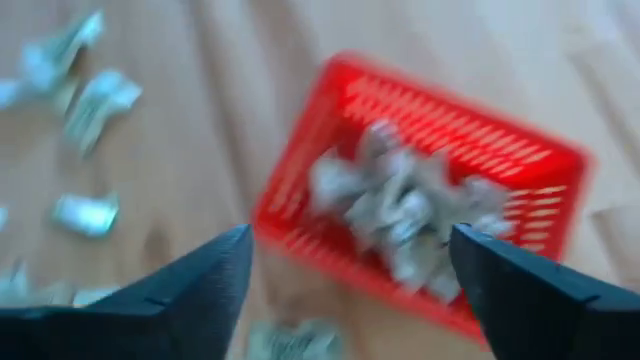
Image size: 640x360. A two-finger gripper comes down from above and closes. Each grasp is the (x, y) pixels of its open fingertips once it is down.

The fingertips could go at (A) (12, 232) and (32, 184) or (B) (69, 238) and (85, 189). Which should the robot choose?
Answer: B

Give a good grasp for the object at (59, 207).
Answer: [[83, 267], [89, 170]]

